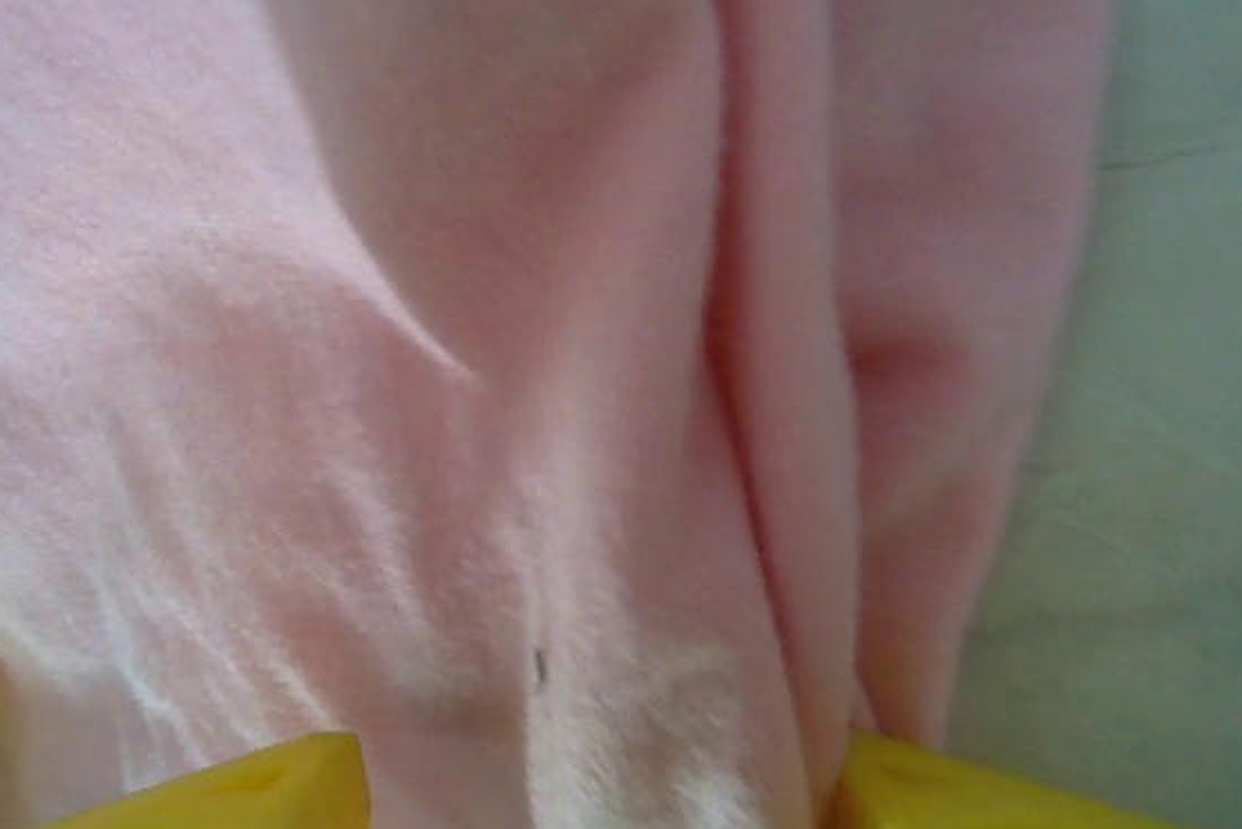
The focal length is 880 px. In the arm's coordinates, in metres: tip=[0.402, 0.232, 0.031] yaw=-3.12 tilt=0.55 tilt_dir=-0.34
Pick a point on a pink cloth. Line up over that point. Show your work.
Pink cloth: pixel (479, 340)
Spot straight below the gripper: (580, 776)
Offset right in the picture ≈ -0.014 m
Offset up in the picture ≈ 0.045 m
Picture right, in the arm's axes = (cos(yaw), sin(yaw)) = (cos(-3.12), sin(-3.12)) = (-1.000, -0.022)
Picture up, in the arm's axes = (-sin(yaw), cos(yaw)) = (0.022, -1.000)
Move = offset right × picture right + offset up × picture up = -0.014 × (-1.000, -0.022) + 0.045 × (0.022, -1.000) = (0.015, -0.045) m
New position = tip + move = (0.402, 0.232) + (0.015, -0.045) = (0.417, 0.187) m
Distance to move = √(0.015² + (-0.045)²) = 0.047 m
Lined up already (within 0.02 m)? 0.047 ≥ 0.02, so no
